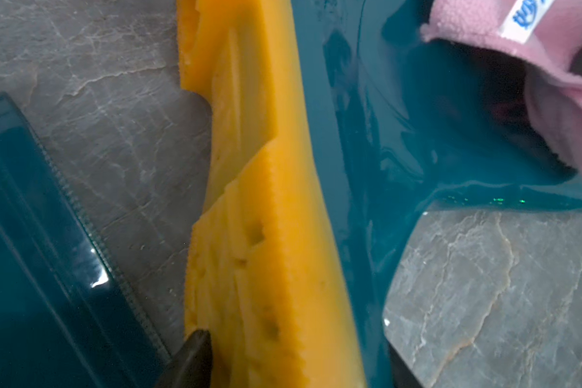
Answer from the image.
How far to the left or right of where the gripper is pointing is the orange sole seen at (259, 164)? Left: 0.7 cm
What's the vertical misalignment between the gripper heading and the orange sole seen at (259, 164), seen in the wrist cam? Up: 5.3 cm
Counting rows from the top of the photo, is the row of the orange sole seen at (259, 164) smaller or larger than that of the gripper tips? Smaller
